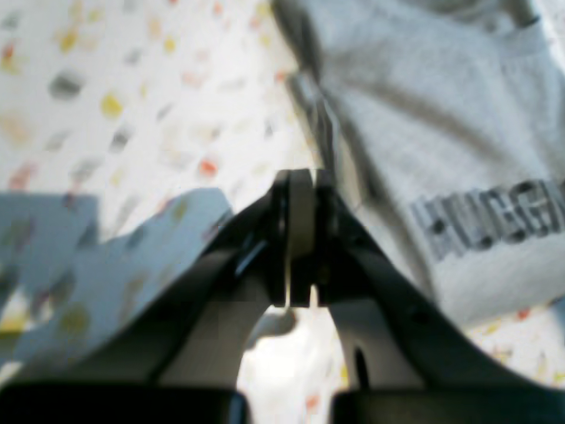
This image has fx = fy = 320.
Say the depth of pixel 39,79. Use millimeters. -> 169mm
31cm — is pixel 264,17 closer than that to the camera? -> Yep
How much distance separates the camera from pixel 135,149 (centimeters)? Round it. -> 17cm
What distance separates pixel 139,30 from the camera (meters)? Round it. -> 0.19m
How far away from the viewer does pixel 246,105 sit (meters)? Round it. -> 0.20m
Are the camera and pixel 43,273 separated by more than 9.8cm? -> Yep
